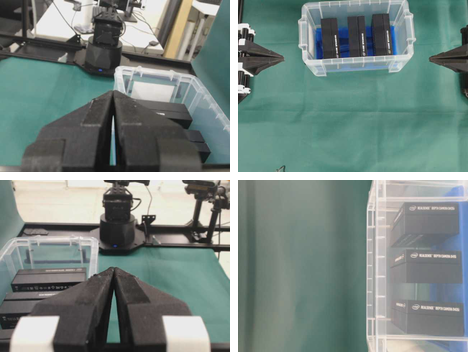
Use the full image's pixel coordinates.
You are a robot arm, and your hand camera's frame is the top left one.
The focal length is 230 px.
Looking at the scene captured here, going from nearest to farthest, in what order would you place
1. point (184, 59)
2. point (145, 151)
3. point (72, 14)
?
point (145, 151)
point (72, 14)
point (184, 59)

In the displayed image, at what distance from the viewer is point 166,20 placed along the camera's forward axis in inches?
91.63

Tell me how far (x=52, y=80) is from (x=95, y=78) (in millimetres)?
136

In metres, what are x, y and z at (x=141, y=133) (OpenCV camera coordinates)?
(0.010, 0.016, 0.086)

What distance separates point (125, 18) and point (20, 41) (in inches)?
32.18

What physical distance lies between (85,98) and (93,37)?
25.4cm

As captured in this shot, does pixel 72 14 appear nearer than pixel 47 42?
No

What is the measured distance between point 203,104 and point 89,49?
433 millimetres

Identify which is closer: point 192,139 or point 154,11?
point 192,139

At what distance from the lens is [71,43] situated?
93.7 cm

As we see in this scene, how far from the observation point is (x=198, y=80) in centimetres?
51.6

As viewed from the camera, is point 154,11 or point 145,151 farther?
point 154,11

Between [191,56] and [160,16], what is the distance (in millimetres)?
719

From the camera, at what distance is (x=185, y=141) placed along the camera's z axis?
0.080 metres

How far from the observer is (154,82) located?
0.529 m

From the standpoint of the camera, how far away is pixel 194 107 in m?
0.511

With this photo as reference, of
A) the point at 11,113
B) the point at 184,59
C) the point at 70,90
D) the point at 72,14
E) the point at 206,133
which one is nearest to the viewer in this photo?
the point at 206,133

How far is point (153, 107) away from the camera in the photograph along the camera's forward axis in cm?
48.7

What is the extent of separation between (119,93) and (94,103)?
26 millimetres

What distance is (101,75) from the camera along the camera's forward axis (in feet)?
2.513

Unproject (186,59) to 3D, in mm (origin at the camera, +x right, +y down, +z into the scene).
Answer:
(931, -378, 2972)

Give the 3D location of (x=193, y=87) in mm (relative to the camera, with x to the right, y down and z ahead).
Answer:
(176, -5, 517)

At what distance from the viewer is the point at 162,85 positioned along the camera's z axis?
53.4cm
